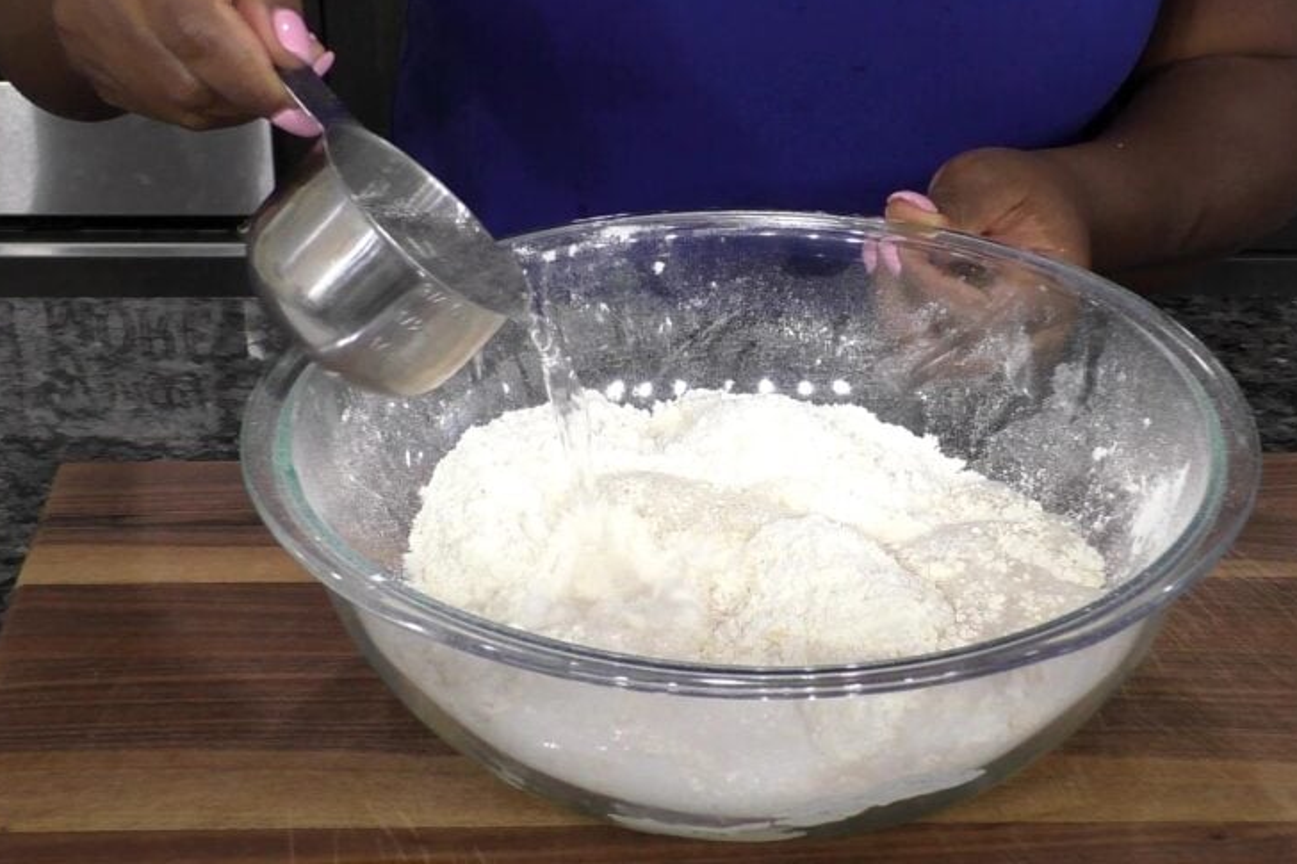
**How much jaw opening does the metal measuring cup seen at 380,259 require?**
2.4 inches

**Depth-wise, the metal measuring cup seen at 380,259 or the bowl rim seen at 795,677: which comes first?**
the bowl rim

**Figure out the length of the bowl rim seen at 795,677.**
10.1 inches

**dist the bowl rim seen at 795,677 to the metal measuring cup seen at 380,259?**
7.6 inches

